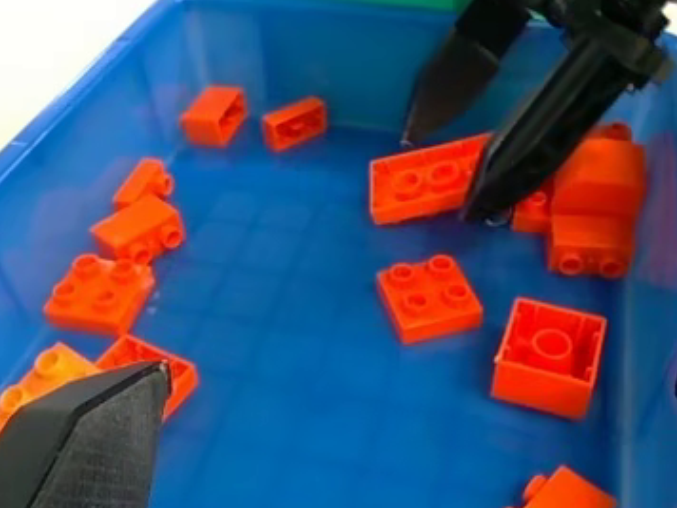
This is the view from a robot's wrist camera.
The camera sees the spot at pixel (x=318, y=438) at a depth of 9 inches.
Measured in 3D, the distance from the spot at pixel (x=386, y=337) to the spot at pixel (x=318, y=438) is 2 inches.
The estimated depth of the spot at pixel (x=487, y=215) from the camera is 11 inches.
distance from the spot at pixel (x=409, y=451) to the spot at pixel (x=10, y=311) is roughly 6 inches
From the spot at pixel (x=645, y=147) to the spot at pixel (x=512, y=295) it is 3 inches.
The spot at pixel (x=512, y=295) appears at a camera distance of 11 inches.
